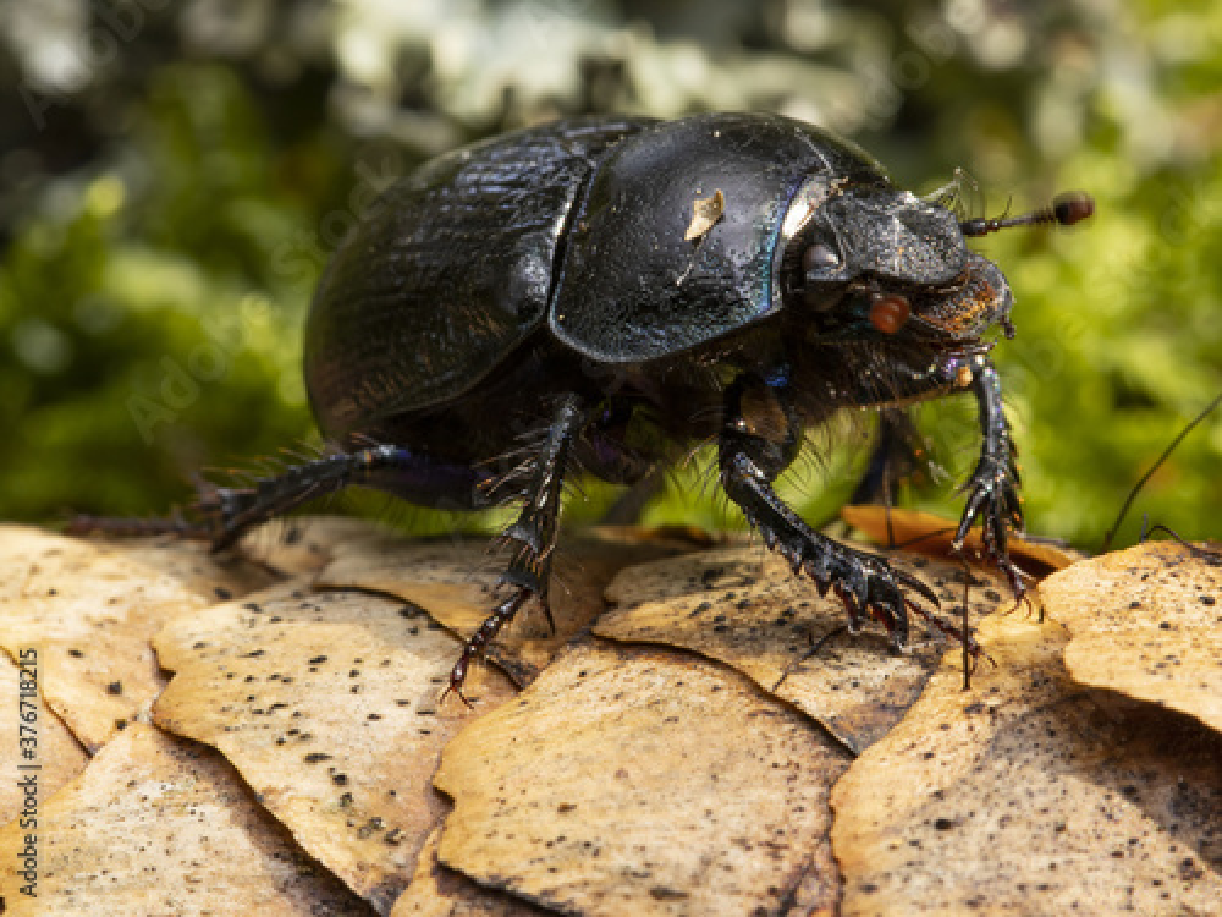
Relative to the camera, the black beetle near (x=643, y=336) sits at a depth of 4 centimetres.
Pixel (x=516, y=331) has a depth from the camera of 4 centimetres.
By my estimate, pixel (x=108, y=624) is 4 centimetres from the camera.
The camera sees pixel (x=42, y=605) at a depth of 4 centimetres.
